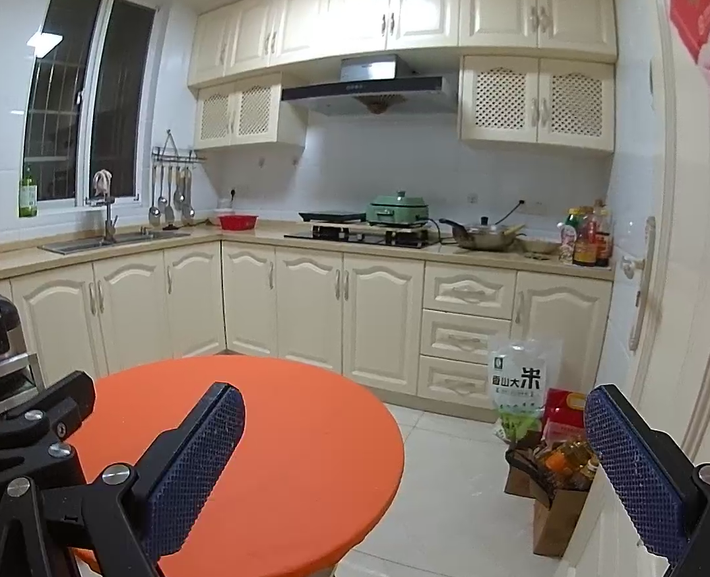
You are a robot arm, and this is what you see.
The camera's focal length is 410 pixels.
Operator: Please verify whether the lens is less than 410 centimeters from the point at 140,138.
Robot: Yep.
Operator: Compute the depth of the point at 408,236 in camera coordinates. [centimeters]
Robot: 203.1 centimeters.
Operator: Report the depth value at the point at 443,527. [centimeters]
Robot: 118.1 centimeters.
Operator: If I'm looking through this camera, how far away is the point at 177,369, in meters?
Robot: 0.715 meters.
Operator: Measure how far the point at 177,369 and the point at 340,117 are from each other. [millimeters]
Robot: 2126 millimeters.
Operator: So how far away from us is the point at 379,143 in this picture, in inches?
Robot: 92.2 inches.
